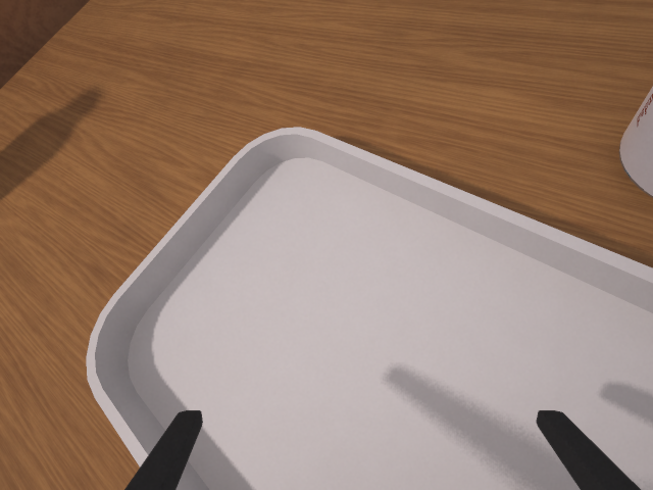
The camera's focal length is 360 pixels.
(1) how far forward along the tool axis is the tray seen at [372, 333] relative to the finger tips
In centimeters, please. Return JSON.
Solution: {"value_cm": 5.2}
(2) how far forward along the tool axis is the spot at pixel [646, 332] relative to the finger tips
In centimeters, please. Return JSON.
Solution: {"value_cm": 2.9}
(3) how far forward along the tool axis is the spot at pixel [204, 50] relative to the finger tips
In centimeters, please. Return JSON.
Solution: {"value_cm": 23.8}
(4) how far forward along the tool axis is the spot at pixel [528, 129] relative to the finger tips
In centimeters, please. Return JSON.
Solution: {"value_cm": 10.0}
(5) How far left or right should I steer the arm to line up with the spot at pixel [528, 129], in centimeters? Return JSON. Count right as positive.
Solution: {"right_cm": 8.2}
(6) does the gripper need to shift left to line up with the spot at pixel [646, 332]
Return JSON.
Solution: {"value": false}
